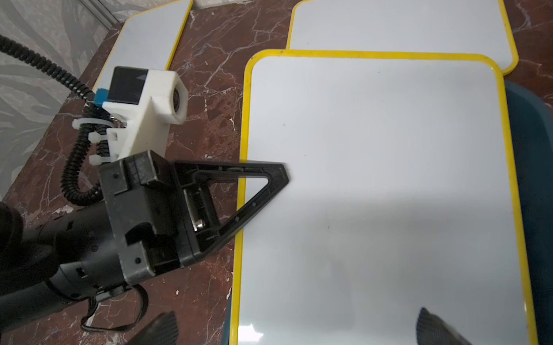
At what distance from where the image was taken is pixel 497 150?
6.85 inches

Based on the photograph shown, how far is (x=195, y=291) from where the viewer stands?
31.0 centimetres

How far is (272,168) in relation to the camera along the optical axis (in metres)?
0.187

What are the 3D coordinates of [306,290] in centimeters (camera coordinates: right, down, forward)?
(2.2, 7.9, 17.3)

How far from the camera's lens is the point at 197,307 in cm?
30.0

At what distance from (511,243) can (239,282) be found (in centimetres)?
19.5

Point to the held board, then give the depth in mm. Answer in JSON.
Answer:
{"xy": [370, 190], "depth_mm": 186}

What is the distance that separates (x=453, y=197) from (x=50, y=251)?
10.50 inches

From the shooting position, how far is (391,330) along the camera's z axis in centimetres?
16.6

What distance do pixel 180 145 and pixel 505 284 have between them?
435 millimetres

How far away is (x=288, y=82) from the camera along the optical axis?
0.677 feet

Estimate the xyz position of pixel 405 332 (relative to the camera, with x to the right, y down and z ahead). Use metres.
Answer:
(0.093, 0.107, 0.165)

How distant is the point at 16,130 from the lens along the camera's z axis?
0.623 metres

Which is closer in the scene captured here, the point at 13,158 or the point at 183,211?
the point at 183,211

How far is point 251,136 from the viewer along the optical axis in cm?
19.9

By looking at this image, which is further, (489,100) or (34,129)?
(34,129)

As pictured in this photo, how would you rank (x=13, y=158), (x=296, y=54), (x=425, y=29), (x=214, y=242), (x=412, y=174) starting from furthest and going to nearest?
(x=13, y=158) > (x=425, y=29) > (x=296, y=54) > (x=412, y=174) > (x=214, y=242)

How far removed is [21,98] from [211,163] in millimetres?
722
